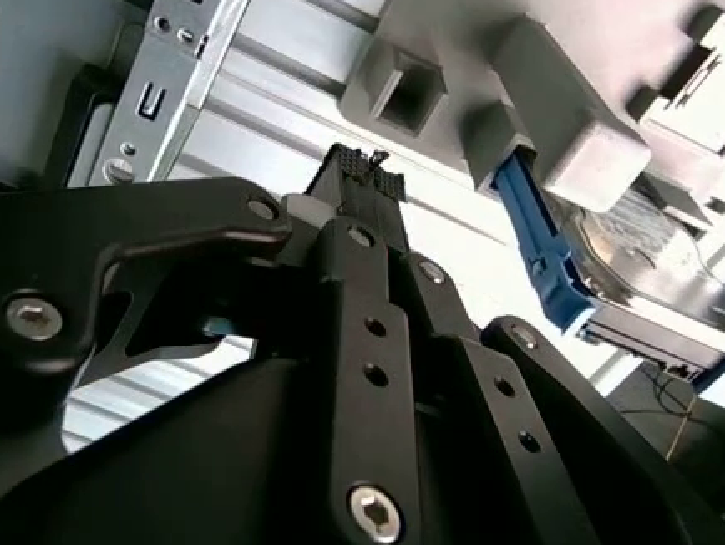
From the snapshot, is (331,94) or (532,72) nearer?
(532,72)

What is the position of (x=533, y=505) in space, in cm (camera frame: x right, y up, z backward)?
(1.9, -2.6, -7.5)

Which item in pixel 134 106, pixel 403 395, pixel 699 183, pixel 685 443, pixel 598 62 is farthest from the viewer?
pixel 685 443

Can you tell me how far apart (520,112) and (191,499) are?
257 millimetres

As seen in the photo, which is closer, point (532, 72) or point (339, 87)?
point (532, 72)

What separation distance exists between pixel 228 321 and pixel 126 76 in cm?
11.7

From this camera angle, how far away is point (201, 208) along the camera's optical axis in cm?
10.3

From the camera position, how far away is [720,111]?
0.348 m

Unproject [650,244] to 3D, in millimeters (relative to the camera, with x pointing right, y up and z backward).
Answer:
(129, 13, -305)

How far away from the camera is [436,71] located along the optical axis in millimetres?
337

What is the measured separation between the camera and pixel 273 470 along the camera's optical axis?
7.4 cm

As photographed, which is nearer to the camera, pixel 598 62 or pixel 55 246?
pixel 55 246

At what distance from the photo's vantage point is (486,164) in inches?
13.55

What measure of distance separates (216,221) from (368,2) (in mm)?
264

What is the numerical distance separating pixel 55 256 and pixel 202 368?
16.24 inches

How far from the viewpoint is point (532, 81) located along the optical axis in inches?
11.45

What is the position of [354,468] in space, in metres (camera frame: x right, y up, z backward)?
(-0.001, -0.020, -0.069)

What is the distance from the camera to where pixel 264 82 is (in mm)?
355

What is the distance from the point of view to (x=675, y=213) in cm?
35.4

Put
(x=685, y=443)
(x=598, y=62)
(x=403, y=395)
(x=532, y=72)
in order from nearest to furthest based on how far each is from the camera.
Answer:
(x=403, y=395) < (x=532, y=72) < (x=598, y=62) < (x=685, y=443)

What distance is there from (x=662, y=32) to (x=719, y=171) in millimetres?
95

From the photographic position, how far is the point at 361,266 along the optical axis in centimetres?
11.5
